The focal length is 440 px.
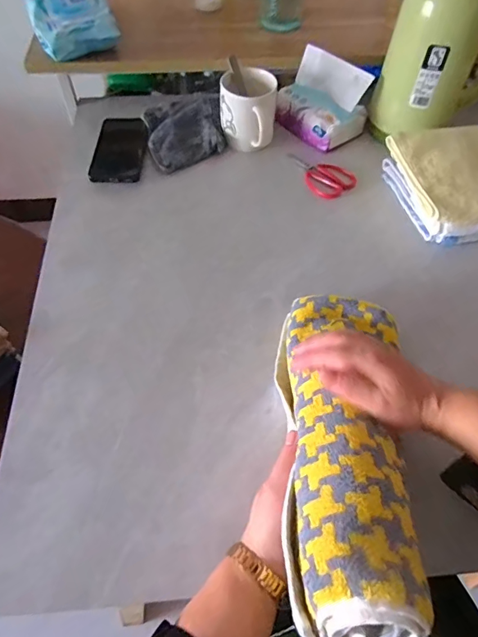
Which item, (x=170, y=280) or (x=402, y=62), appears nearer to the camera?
(x=170, y=280)

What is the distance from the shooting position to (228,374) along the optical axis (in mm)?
485

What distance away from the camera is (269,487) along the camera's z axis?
1.176ft

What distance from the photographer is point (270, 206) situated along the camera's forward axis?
652 mm

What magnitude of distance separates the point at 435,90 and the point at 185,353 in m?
0.530

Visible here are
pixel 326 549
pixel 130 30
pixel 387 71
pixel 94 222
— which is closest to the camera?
pixel 326 549

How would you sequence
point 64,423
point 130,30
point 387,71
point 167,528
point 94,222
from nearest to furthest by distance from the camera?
point 167,528 → point 64,423 → point 94,222 → point 387,71 → point 130,30

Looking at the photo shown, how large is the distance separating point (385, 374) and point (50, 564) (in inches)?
13.07

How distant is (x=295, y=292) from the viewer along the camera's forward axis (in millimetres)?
567

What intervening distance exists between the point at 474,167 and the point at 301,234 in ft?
0.841

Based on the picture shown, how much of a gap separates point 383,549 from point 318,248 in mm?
413

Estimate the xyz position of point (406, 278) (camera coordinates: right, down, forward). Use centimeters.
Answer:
(22.2, -5.3, 58.2)

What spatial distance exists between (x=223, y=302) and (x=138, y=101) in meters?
0.453

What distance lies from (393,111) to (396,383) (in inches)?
19.70

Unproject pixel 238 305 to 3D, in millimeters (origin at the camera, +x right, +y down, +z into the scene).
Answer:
(-1, -16, 540)

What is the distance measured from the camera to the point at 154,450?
16.97 inches

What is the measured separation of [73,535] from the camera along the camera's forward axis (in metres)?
0.384

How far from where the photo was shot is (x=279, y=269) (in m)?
0.585

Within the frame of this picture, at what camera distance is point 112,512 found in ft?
1.297

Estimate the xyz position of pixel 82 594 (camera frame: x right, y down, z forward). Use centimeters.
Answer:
(-13.1, 23.1, 35.7)

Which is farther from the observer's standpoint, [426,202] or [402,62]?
[402,62]

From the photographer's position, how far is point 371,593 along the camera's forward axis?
24.8 centimetres

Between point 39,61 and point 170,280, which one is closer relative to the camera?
point 170,280
